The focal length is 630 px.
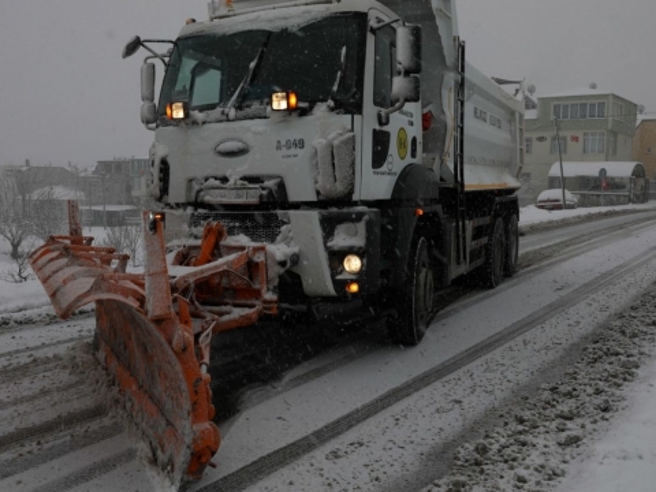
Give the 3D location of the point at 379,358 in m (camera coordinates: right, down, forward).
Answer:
(0.46, 1.01, 5.65)

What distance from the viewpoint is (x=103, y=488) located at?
3265 mm

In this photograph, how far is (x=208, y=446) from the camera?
3126mm

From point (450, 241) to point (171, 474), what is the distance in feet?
14.5

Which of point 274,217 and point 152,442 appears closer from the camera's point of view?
point 152,442

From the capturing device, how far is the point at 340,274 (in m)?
4.94

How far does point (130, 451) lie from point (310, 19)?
3.63 m

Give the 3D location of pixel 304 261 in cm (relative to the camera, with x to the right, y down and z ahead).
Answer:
(-19, 12, 490)

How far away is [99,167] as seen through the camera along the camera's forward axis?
56.6 meters

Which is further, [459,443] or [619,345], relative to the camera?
[619,345]

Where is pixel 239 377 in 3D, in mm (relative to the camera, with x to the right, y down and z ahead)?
(-706, 1056, 5043)

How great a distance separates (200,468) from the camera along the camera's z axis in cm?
319

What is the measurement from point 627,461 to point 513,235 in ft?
24.6

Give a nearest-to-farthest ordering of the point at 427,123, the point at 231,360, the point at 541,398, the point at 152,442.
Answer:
the point at 152,442 → the point at 541,398 → the point at 231,360 → the point at 427,123

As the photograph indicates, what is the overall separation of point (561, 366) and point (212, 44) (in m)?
4.15

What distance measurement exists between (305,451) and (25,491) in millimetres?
1501

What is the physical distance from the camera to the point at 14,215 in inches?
1405

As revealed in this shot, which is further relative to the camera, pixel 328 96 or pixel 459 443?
pixel 328 96

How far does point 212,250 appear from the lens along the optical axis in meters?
4.89

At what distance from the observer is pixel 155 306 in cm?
334

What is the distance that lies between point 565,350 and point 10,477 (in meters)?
4.64

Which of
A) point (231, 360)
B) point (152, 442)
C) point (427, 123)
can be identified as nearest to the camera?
point (152, 442)

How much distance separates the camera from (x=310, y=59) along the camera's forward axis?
5.17 metres
